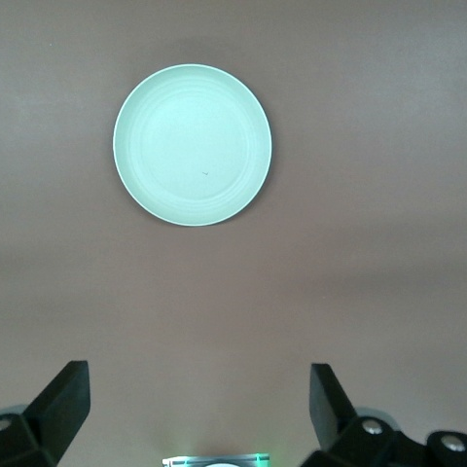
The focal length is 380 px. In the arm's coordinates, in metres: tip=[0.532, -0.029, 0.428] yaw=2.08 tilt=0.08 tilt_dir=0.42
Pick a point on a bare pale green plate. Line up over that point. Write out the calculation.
Bare pale green plate: pixel (194, 145)
Where the gripper would land: (220, 220)
Error right in the picture ≈ -0.037 m
Error up in the picture ≈ 0.111 m
Picture right, in the arm's axes = (cos(yaw), sin(yaw)) = (cos(2.08), sin(2.08)) = (-0.487, 0.873)
Picture up, in the arm's axes = (-sin(yaw), cos(yaw)) = (-0.873, -0.487)
Move = error right × picture right + error up × picture up = -0.037 × (-0.487, 0.873) + 0.111 × (-0.873, -0.487) = (-0.079, -0.086) m
New position = tip + move = (0.532, -0.029) + (-0.079, -0.086) = (0.453, -0.115) m
Distance to move = √((-0.079)² + (-0.086)²) = 0.117 m
Lined up before the move (within 0.02 m)? 0.117 ≥ 0.02, so no
